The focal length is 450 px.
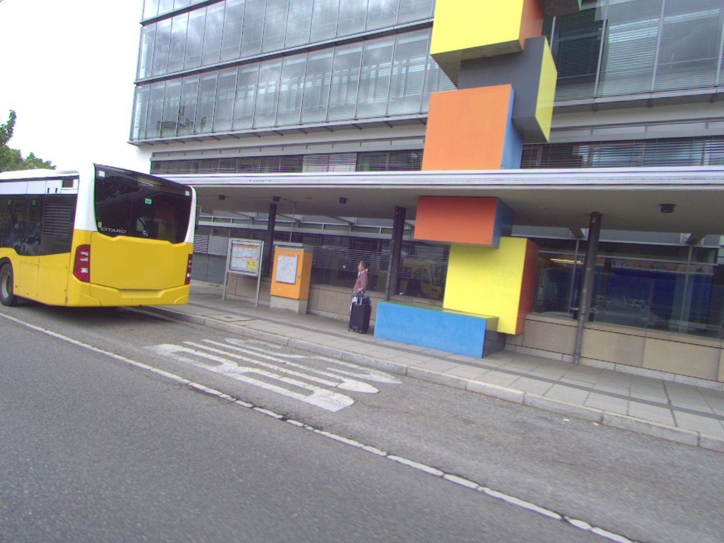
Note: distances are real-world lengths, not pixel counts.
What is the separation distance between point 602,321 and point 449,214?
401 centimetres

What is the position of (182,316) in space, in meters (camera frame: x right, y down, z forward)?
(-4.30, 1.04, 10.46)

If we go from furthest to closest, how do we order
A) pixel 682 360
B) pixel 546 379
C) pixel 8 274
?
pixel 8 274
pixel 682 360
pixel 546 379

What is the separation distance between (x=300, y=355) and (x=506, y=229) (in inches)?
215

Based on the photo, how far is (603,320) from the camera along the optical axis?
9879mm

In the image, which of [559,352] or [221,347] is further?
[559,352]

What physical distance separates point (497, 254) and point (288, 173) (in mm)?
5787

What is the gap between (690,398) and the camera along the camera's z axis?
7512mm

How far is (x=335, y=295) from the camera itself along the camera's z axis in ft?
43.1

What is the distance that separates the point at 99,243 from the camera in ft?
27.1

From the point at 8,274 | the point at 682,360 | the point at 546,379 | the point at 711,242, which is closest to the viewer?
the point at 546,379

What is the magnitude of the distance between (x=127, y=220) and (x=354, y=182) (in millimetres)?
4862

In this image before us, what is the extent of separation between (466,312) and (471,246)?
1.43 meters

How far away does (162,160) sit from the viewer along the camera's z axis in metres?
23.9

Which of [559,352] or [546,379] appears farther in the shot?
[559,352]

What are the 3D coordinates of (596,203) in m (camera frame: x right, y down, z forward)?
(4.56, -1.26, 8.94)

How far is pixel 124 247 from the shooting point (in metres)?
8.67

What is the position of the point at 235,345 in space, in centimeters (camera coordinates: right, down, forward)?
(-237, 134, 821)

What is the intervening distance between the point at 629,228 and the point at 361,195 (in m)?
6.59

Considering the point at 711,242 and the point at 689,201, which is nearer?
the point at 689,201

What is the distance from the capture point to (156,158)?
2407cm

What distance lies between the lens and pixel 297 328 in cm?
1019

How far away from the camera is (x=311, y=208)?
14621mm
